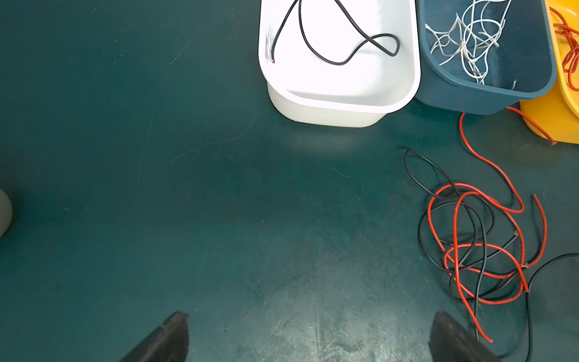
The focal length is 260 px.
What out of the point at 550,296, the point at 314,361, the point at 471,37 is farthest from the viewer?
the point at 471,37

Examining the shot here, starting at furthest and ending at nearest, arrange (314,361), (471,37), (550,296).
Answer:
(471,37) > (550,296) > (314,361)

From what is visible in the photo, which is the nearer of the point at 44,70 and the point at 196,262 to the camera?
the point at 196,262

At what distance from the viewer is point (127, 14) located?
1.038 ft

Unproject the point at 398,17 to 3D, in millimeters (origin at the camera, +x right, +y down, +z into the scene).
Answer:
(128, -178, 295)

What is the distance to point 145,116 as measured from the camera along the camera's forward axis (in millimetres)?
290

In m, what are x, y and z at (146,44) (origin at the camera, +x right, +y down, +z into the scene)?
(-0.162, -0.146, 0.309)

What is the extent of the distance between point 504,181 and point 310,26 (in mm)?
308

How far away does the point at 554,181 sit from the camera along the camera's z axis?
1.039ft

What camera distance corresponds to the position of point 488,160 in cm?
31.3

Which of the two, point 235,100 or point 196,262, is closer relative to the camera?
point 196,262

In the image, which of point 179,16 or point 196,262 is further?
point 179,16

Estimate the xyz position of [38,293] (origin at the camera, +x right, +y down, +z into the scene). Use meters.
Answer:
(-0.221, 0.093, 0.245)

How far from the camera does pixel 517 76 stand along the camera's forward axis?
1.019 feet

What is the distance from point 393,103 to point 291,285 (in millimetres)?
199

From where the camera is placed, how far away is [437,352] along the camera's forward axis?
0.286 feet

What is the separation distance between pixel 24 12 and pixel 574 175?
0.694 meters

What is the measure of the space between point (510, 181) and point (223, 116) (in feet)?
1.180

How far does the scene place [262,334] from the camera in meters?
0.251

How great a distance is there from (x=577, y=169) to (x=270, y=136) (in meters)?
0.413

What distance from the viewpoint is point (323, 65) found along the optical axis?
0.321 metres

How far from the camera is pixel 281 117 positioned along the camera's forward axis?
0.992 feet

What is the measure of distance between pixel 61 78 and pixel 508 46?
539mm
